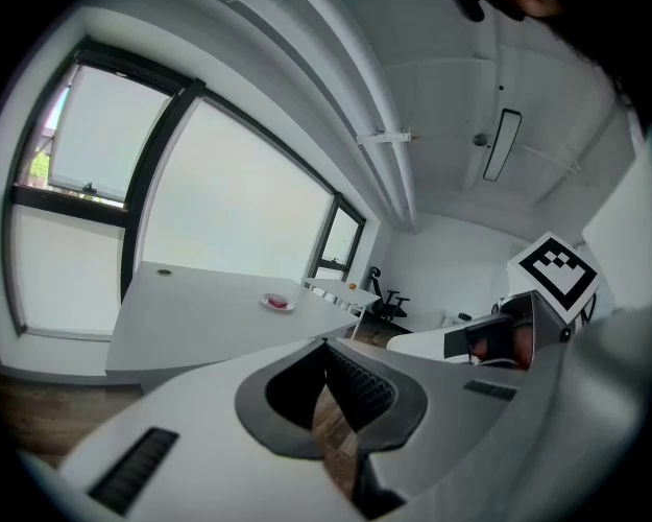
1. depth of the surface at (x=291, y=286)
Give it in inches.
around 36.3 inches
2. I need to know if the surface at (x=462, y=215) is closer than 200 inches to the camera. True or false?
true
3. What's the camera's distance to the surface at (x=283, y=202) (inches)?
around 50.1 inches
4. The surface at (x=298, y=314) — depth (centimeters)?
around 58.6 centimeters
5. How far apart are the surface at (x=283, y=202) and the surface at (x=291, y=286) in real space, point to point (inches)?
around 30.1 inches
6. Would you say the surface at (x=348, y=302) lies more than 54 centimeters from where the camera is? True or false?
true
